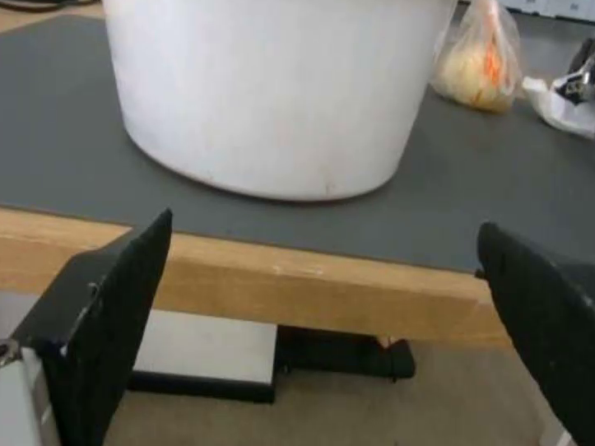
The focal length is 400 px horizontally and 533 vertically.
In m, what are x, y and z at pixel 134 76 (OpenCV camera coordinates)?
(-0.083, -0.056, 0.204)

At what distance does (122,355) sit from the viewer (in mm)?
97

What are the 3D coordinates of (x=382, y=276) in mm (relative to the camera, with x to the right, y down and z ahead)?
(39, 19, 183)

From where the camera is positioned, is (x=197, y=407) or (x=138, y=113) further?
(x=197, y=407)

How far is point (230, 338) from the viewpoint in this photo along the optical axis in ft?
3.561

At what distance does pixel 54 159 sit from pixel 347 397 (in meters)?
1.088

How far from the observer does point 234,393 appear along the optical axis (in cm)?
110.7

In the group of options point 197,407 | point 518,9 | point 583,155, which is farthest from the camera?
point 518,9

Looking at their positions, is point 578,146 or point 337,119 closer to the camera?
point 337,119

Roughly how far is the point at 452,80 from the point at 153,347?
93.2cm

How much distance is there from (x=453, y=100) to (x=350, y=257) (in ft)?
1.101

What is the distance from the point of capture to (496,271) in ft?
0.386

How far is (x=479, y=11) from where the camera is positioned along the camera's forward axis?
450 mm

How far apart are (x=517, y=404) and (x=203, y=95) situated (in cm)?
141.3

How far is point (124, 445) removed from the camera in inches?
37.88

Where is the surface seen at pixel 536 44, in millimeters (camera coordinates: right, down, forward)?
(1783, -1003, 3015)

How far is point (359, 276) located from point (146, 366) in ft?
3.464

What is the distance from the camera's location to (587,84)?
42.9 cm

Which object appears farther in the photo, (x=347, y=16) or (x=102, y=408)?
(x=347, y=16)

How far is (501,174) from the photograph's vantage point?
1.004 ft

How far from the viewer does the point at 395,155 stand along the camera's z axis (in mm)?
238

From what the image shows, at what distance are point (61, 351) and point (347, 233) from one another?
0.146 metres

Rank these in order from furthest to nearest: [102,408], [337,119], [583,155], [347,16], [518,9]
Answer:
1. [518,9]
2. [583,155]
3. [337,119]
4. [347,16]
5. [102,408]
